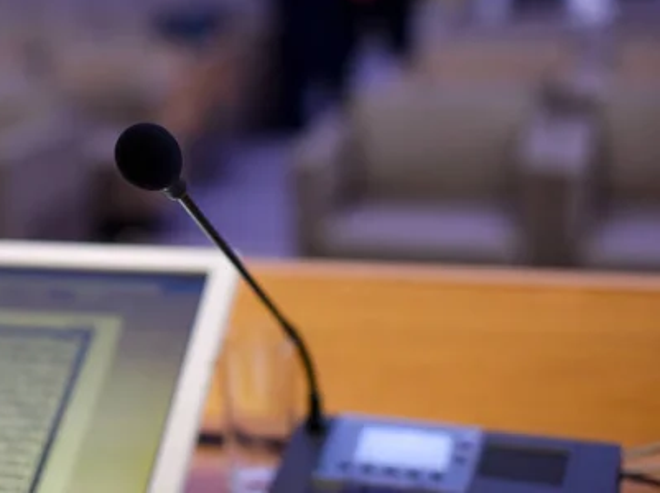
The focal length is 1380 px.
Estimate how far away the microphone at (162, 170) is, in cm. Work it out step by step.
Edge pixels: (115, 142), (323, 425)
Actual span parallel to the image plane ≈ 26.9 cm
Span in pixels = sqrt((323 - 115)^2 + (425 - 142)^2) = 351 px
Depth = focal length * actual span / span in pixels = 1380 * 26.9 / 351 = 105.8 cm
